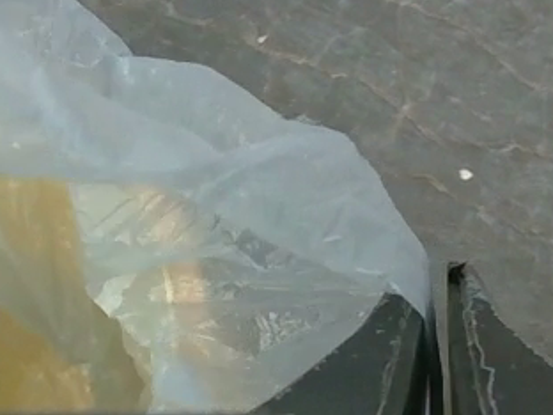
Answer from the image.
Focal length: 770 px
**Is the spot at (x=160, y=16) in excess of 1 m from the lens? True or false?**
false

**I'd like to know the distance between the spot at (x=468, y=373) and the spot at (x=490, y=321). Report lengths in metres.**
0.018 m

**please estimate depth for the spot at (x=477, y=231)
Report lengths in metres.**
0.425 m

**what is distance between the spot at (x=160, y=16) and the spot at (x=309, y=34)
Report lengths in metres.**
0.096 m

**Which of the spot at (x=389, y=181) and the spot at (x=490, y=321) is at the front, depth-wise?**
the spot at (x=490, y=321)

